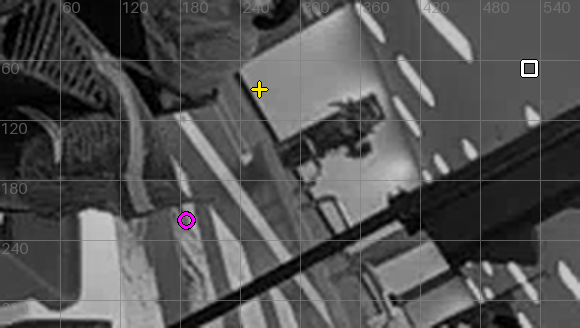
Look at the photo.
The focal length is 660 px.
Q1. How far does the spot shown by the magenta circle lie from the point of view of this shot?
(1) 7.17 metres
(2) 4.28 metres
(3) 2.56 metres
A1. 2

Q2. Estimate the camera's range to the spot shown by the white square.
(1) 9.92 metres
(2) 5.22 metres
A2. 2

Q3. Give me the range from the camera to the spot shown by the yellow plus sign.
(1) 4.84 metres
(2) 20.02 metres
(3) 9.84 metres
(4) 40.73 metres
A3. 3

